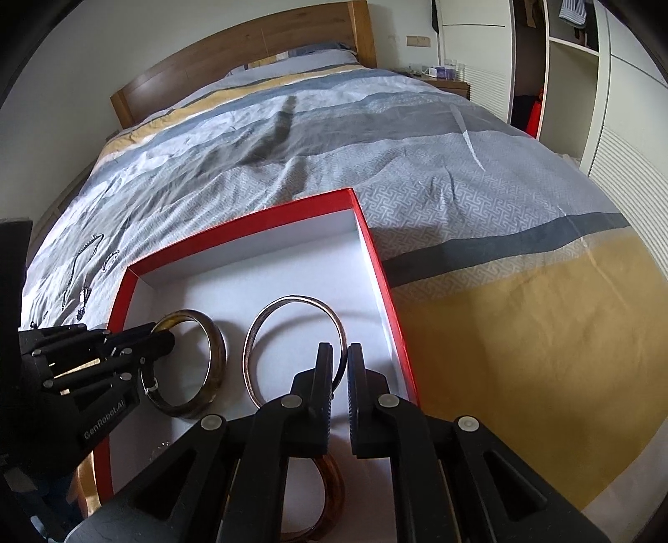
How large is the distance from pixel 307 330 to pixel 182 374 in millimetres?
95

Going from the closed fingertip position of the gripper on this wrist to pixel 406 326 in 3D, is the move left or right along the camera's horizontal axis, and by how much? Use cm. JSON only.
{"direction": "right", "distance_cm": 3.6}

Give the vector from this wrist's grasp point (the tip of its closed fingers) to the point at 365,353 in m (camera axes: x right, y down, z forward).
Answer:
(0.013, 0.001, 0.007)

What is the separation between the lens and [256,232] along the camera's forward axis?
0.566 ft

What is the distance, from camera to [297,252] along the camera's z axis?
181 millimetres

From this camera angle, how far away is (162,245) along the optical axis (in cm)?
23.0

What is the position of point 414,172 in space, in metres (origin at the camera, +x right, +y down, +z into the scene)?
(0.070, -0.105, 0.218)

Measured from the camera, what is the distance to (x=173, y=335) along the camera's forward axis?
164mm

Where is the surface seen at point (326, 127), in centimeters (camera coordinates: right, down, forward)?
(-2.0, -23.8, 33.8)

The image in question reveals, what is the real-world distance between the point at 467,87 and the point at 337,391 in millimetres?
1740

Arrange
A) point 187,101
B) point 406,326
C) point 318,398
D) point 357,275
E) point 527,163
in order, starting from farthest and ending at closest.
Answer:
1. point 187,101
2. point 527,163
3. point 357,275
4. point 406,326
5. point 318,398

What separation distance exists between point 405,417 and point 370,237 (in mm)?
88

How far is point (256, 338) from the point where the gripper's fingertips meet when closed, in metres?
0.058

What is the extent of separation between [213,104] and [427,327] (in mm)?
1349

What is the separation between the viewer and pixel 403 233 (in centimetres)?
17.6

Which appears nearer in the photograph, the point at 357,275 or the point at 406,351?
the point at 406,351

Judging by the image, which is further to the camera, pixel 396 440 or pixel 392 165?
pixel 392 165

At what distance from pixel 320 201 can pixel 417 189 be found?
9.2 centimetres

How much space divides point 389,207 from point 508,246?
0.096 meters

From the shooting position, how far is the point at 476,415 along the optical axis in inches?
4.04

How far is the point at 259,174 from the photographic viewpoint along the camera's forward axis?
10.25 inches

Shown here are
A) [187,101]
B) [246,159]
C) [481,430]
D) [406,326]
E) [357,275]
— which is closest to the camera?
[481,430]

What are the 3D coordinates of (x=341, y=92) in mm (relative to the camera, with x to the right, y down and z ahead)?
(4, -480, 515)

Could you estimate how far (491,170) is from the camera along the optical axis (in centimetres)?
20.8

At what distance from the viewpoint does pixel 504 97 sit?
833 millimetres

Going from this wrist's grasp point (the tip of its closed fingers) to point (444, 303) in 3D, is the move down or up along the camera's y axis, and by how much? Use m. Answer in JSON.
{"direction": "up", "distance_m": 0.025}
